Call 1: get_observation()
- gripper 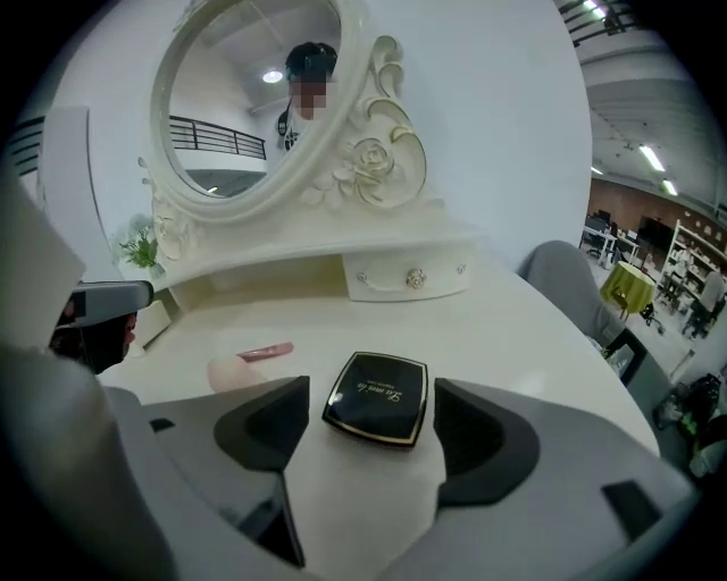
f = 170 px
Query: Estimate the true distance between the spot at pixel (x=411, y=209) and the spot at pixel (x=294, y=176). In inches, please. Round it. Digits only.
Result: 8
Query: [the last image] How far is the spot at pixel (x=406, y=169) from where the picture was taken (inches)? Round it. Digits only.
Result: 9
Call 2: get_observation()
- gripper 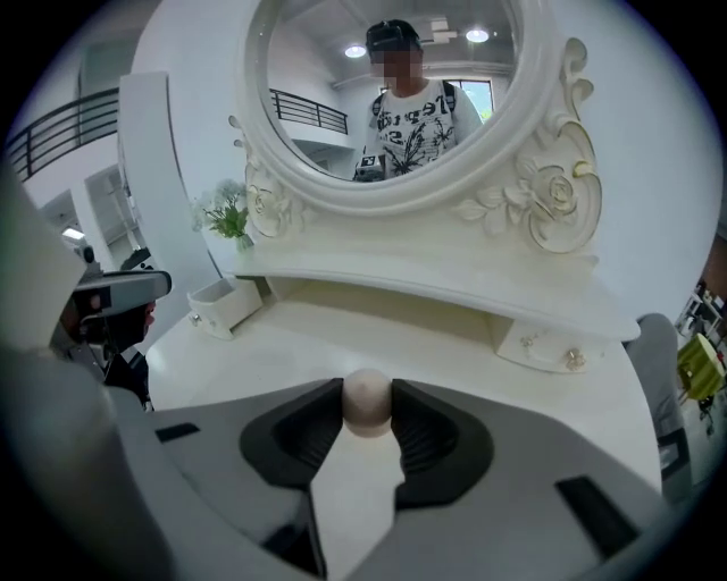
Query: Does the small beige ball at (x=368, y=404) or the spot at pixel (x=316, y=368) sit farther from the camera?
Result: spot at pixel (x=316, y=368)
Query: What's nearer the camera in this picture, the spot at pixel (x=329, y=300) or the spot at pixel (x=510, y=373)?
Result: spot at pixel (x=510, y=373)
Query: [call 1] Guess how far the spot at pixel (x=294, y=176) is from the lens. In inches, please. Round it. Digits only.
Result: 9
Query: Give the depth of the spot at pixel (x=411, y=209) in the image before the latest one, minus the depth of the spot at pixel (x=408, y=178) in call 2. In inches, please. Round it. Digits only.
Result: 2
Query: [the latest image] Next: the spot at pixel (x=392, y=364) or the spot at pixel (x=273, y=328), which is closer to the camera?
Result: spot at pixel (x=392, y=364)
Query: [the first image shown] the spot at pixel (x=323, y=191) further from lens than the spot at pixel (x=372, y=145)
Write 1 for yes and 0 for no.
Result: 1
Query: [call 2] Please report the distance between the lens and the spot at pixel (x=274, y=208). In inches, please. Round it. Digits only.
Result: 13
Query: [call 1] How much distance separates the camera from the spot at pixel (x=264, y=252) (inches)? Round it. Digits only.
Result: 8
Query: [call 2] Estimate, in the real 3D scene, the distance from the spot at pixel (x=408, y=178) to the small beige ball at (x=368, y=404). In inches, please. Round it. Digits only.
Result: 10
